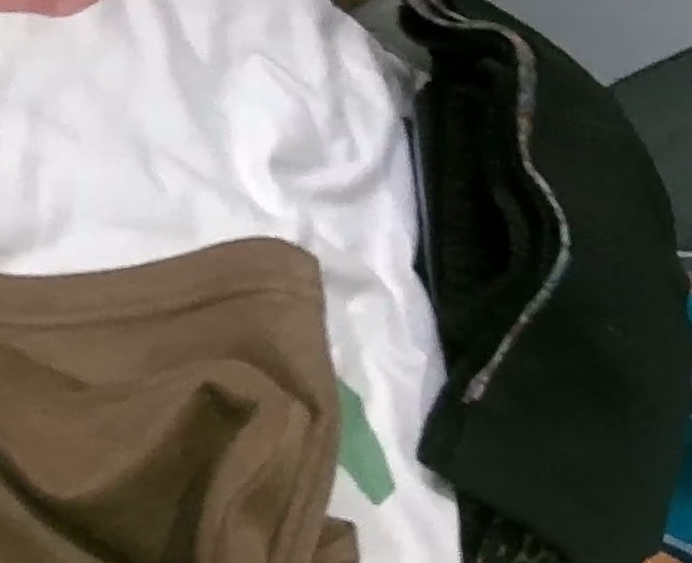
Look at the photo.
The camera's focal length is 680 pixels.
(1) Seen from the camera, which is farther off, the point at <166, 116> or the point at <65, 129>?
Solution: The point at <166, 116>
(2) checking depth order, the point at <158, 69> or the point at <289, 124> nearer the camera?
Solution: The point at <158, 69>
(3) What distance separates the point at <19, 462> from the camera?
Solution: Roughly 13.0 centimetres
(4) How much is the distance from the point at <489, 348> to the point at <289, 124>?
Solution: Roughly 13.3 centimetres
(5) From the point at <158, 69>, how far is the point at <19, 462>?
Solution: Roughly 18.6 centimetres
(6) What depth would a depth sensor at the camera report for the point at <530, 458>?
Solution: Roughly 27.0 centimetres
